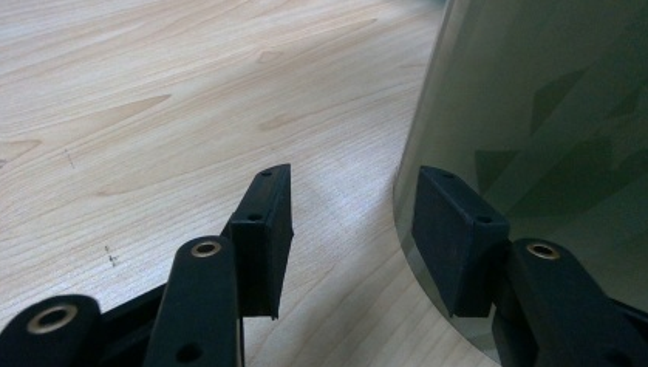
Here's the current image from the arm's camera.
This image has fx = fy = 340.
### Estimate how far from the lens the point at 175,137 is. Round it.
19 centimeters.

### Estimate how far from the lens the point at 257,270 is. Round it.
8 centimeters.

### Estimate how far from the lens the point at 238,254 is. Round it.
8 centimeters.

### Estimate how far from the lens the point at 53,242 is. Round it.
15 centimeters.

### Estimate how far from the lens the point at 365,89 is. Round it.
23 centimeters.

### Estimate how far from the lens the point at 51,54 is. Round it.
22 centimeters.

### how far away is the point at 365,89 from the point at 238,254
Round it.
18 centimeters.

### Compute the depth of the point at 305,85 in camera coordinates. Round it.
22 centimeters.

